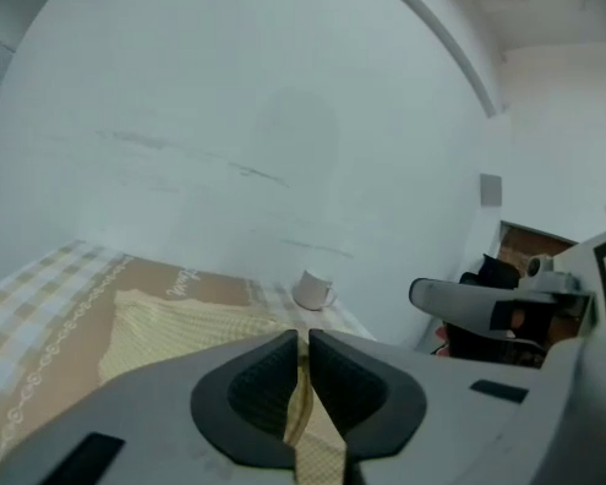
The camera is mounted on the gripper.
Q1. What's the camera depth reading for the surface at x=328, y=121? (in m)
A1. 0.465 m

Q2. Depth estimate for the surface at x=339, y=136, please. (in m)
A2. 0.490 m

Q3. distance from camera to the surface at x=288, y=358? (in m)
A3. 0.092 m

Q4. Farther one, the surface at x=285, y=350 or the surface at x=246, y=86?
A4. the surface at x=246, y=86

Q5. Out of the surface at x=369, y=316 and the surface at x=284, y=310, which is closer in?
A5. the surface at x=284, y=310

